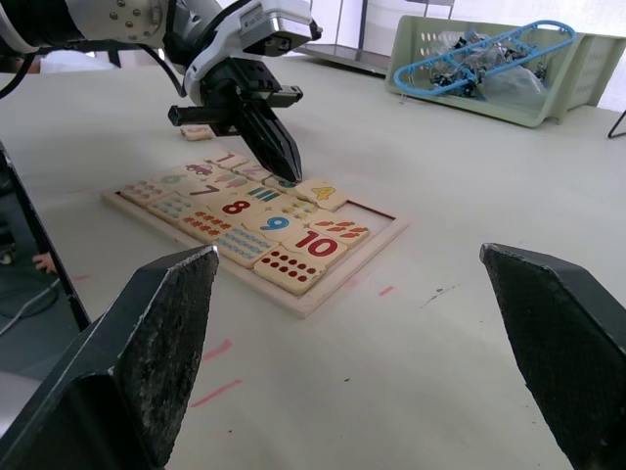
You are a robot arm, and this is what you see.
**Question:** Tell me which of point 541,93 and point 396,236 sits nearer to the lens.
(A) point 541,93
(B) point 396,236
**Answer:** (B)

**Question:** Is it point 243,444 or point 493,92 that's farther from the camera?
(A) point 243,444
(B) point 493,92
**Answer:** (B)

**Question:** Taking depth into account, what's the distance between point 243,444 and point 457,370?
(A) 2 cm
(B) 22 cm
(C) 10 cm
(D) 4 cm
**Answer:** (C)

**Question:** How far from the camera would you say point 457,370 is?
(A) 17 cm
(B) 9 cm
**Answer:** (A)

**Question:** What is the distance between the camera and point 389,112?
(A) 33 cm
(B) 52 cm
**Answer:** (B)

